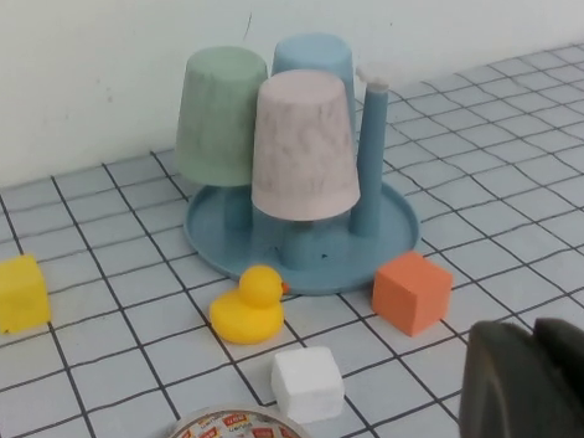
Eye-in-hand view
Q: Check whether the width of the cup is under 10 centimeters.
A: yes
Q: Tell me how long the cup is, end to end.
A: 10.3 centimeters
Q: What's nearer the camera in this picture, the cup or the stand?
A: the cup
